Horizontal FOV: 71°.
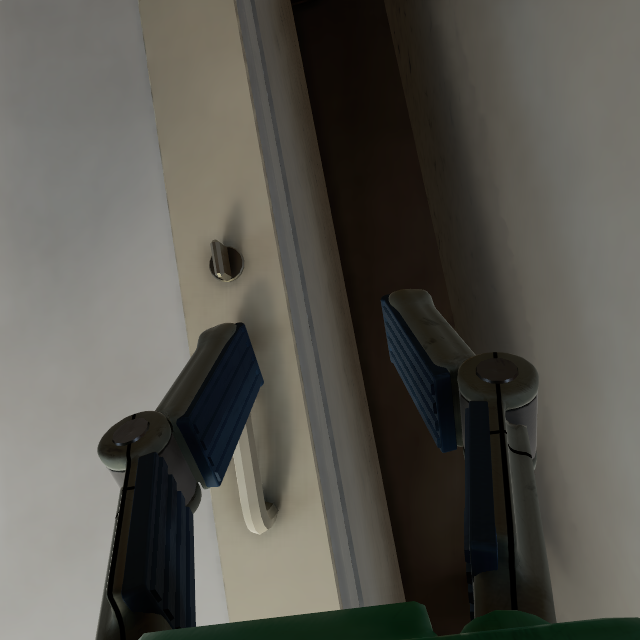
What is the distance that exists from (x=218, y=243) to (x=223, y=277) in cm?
2.1

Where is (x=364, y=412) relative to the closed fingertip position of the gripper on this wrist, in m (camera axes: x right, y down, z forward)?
(0.081, 0.157, 0.686)

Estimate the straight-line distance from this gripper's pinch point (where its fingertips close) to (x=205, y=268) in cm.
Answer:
19.3

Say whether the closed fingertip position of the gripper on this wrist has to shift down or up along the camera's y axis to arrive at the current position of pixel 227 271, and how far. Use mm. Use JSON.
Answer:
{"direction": "up", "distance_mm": 42}

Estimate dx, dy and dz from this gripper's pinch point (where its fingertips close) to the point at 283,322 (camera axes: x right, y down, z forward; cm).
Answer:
(-2.3, -0.9, 16.1)

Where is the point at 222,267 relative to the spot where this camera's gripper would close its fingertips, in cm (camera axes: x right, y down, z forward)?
(-6.0, -4.3, 15.1)

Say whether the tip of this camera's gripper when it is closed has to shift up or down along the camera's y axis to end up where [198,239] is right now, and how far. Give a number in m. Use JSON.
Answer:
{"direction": "up", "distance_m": 0.065}

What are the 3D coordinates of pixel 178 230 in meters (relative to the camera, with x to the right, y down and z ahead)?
(-0.096, -0.061, 0.304)

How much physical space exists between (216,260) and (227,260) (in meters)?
0.01

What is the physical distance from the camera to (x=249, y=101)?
30.5 centimetres

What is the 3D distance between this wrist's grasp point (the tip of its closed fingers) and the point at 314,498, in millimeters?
178

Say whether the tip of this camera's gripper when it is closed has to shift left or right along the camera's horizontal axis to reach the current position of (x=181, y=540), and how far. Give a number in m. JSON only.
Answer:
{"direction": "left", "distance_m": 0.026}

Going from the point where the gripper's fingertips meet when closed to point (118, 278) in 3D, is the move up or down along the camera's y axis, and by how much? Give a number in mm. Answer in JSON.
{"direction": "up", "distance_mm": 40}

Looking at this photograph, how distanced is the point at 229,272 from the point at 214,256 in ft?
0.05

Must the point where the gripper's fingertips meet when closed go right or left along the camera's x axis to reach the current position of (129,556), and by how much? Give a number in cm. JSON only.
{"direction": "left", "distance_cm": 2.9}

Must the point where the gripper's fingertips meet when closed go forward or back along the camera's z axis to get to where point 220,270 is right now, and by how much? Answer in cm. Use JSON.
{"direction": "forward", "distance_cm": 14.9}

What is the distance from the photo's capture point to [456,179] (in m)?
0.65

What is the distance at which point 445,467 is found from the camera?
100.1 centimetres

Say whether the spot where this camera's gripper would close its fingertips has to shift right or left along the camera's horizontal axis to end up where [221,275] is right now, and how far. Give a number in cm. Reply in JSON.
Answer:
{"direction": "left", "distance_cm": 6.1}

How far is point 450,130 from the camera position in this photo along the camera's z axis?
633mm
